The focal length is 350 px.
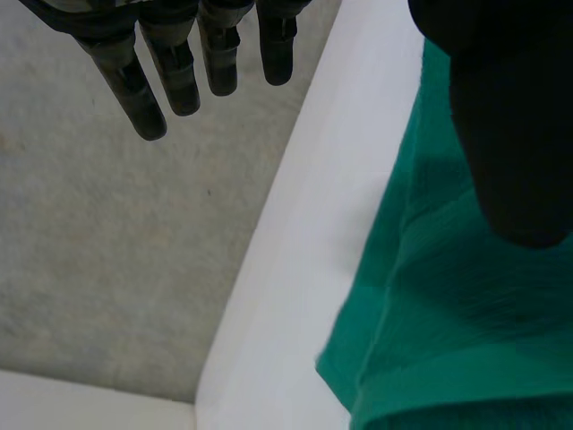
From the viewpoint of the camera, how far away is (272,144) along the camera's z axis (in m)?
0.635

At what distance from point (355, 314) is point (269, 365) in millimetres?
157

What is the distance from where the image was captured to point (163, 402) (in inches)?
22.98

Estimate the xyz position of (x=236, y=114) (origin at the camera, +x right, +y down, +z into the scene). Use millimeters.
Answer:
(-88, -181, 611)

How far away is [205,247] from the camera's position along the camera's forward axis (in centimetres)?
61.1

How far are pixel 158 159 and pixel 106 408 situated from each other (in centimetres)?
39.2

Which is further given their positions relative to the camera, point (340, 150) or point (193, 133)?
point (193, 133)

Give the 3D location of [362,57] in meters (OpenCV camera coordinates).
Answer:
(0.094, -0.201, 0.439)

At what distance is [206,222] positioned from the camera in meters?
0.608

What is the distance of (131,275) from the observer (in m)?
0.576

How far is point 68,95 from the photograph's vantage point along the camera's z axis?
1.731ft

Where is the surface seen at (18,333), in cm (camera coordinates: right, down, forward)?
(-41.0, 17.6, 53.1)

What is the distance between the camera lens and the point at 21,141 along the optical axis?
513 millimetres

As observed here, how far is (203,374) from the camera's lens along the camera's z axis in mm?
609

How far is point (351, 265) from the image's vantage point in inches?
11.36

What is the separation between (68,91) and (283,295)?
449 mm

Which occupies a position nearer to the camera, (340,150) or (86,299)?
(340,150)

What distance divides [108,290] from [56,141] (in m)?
0.244

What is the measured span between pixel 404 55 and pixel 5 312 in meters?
0.641

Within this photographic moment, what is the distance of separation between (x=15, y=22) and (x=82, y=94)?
0.123 metres

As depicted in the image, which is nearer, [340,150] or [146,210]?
[340,150]
